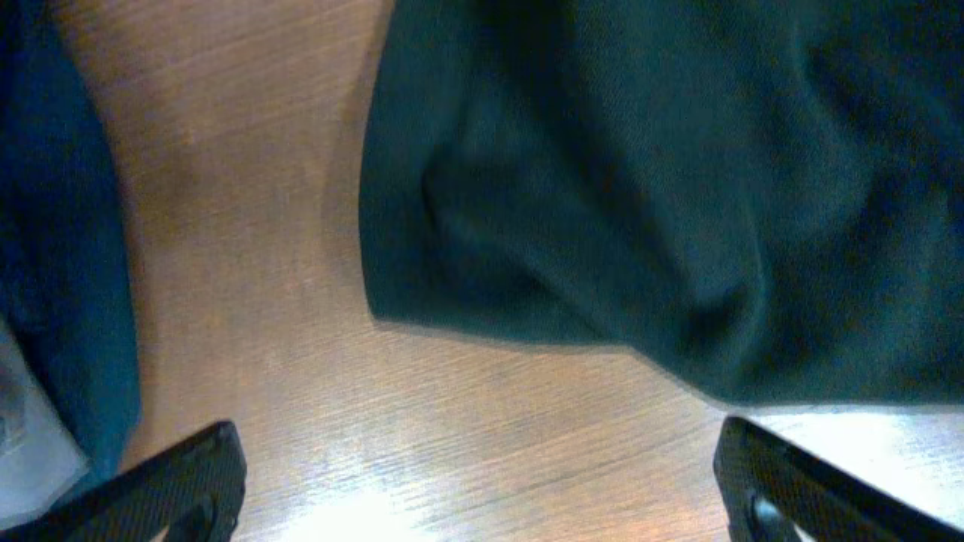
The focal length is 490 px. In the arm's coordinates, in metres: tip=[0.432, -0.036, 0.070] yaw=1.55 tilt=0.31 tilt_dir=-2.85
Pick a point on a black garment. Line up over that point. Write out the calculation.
Black garment: pixel (665, 167)
Going straight down, the gripper lands at: (501, 339)
Offset right in the picture ≈ 0.049 m
Offset up in the picture ≈ 0.057 m
Picture right, in the arm's axes = (cos(yaw), sin(yaw)) = (cos(1.55), sin(1.55)) = (0.021, 1.000)
Picture up, in the arm's axes = (-sin(yaw), cos(yaw)) = (-1.000, 0.021)
Move = offset right · picture right + offset up · picture up = 0.049 · (0.021, 1.000) + 0.057 · (-1.000, 0.021) = (-0.056, 0.050) m
Target = tip + move = (0.432, -0.036) + (-0.056, 0.050) = (0.376, 0.014) m
Length of the move = √((-0.056)² + 0.050²) = 0.075 m
Lined up already (within 0.02 m)? 0.075 ≥ 0.02, so no
